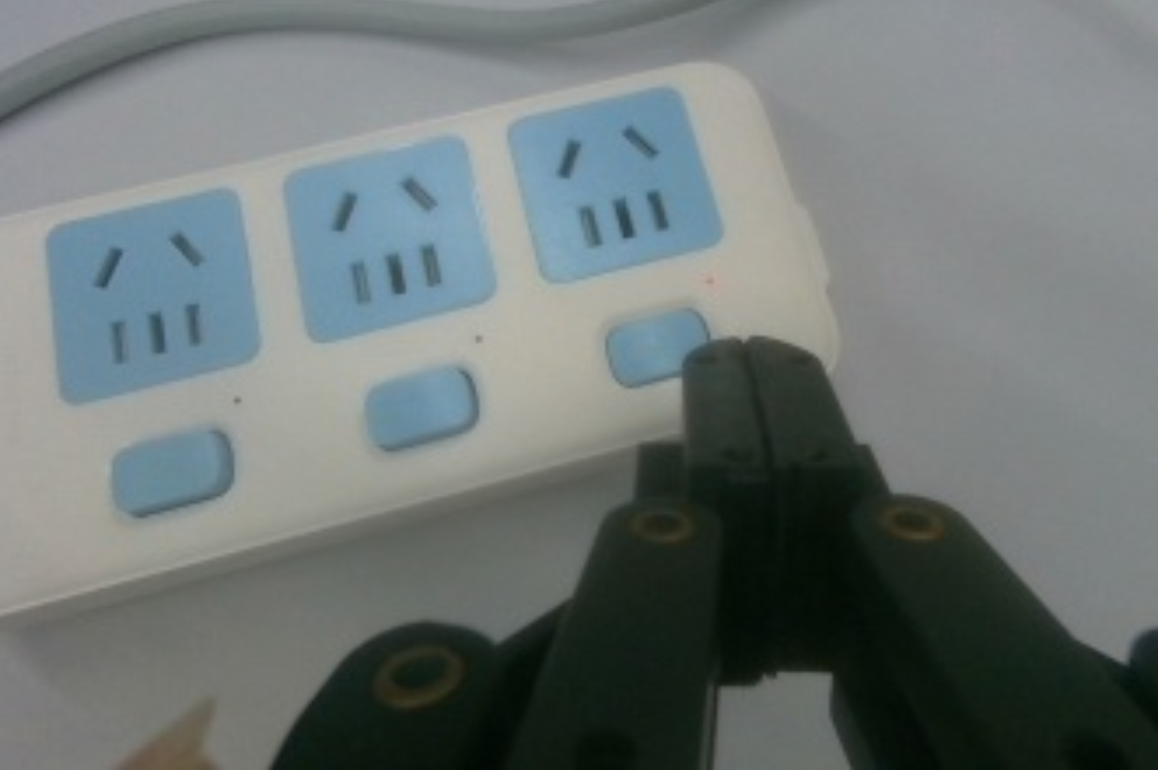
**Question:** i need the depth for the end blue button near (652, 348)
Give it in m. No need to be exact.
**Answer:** 0.13

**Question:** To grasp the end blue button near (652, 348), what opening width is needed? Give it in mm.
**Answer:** 13

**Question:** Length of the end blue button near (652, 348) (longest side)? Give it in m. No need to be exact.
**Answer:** 0.02

